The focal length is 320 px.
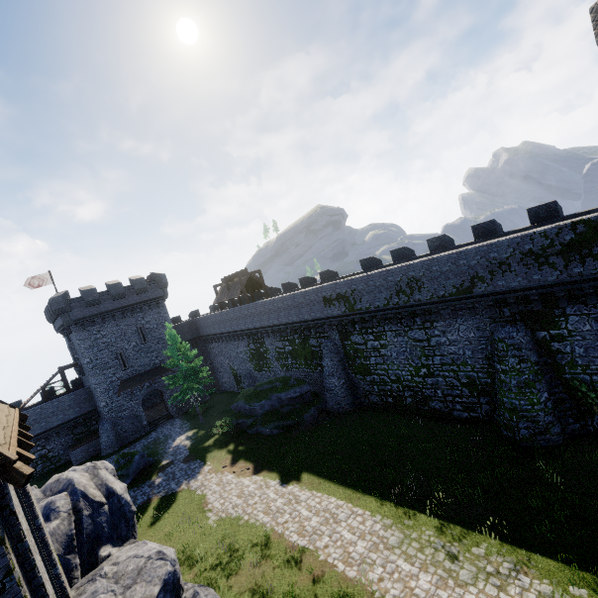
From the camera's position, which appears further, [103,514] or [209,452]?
[209,452]

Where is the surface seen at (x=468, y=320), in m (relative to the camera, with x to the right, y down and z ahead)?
(9.78, 1.25, 18.33)

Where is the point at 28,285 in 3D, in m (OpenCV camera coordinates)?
(-31.08, -1.49, 36.09)

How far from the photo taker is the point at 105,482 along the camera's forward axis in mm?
13497

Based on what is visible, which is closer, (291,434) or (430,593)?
(430,593)

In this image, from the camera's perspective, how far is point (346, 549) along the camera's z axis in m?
13.2

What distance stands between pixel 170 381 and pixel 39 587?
2690cm

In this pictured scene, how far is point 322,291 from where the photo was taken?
25140 millimetres

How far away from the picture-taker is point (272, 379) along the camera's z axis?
95.2 feet

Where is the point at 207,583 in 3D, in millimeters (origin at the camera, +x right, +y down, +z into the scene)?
(-3714, 11568, 12885)

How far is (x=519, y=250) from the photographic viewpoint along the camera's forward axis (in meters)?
15.3

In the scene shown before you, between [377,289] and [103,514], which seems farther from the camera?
[377,289]

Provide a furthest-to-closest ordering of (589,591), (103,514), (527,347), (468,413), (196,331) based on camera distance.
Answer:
(196,331)
(468,413)
(527,347)
(103,514)
(589,591)

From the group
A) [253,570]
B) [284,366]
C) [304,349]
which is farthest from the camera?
[284,366]

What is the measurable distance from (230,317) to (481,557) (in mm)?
29798

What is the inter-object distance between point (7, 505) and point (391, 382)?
21545mm

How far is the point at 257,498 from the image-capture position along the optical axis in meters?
18.1

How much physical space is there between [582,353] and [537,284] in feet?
12.8

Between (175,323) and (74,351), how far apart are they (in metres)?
13.4

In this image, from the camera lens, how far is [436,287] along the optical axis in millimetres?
18634

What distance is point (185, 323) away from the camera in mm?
43066

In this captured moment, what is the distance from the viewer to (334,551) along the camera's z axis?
13279 millimetres

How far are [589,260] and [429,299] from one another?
7.34 m
